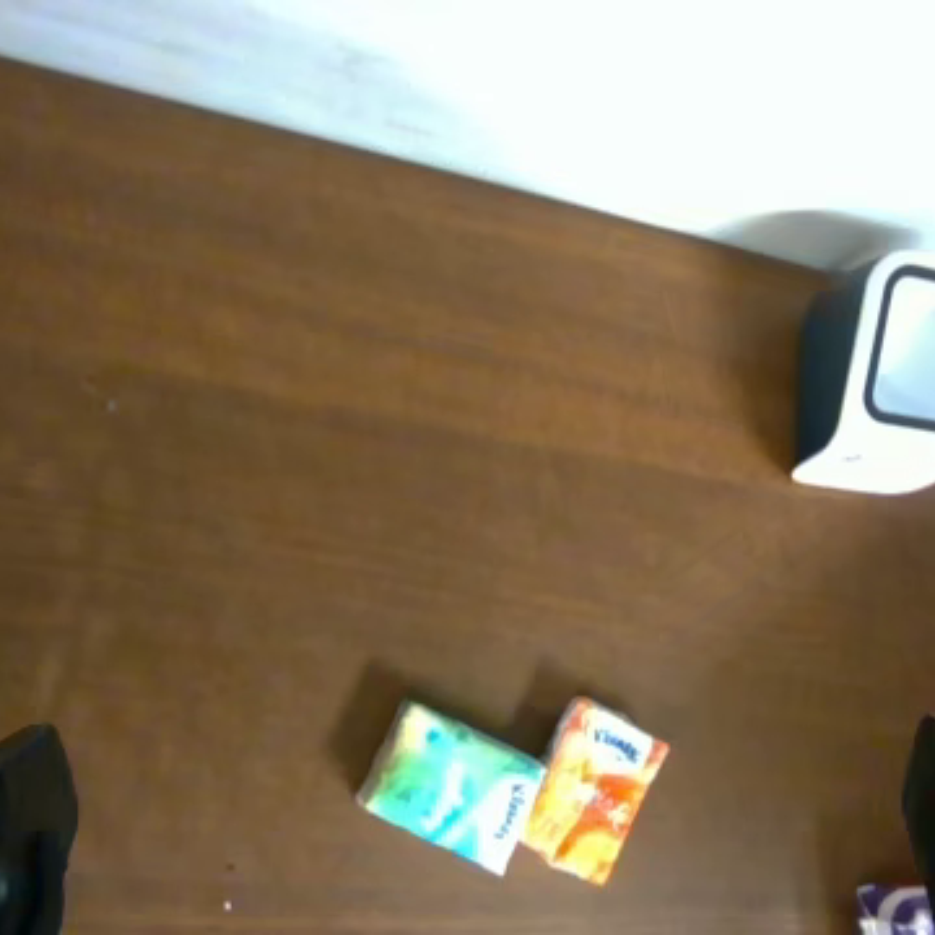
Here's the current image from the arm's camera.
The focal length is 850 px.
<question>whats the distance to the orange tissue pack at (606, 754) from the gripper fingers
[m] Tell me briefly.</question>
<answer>Estimated at 0.342 m.</answer>
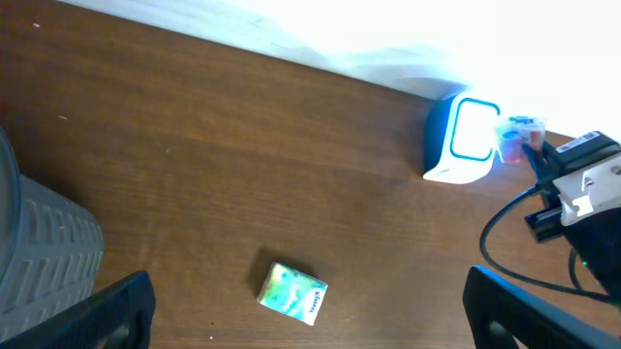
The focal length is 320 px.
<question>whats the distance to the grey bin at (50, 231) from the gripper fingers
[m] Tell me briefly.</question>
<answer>Estimated at 0.223 m.</answer>
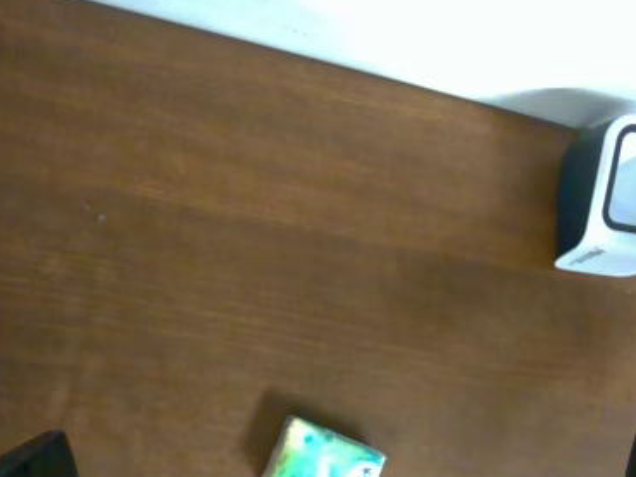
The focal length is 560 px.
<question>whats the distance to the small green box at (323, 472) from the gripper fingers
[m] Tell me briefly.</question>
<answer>Estimated at 0.314 m.</answer>
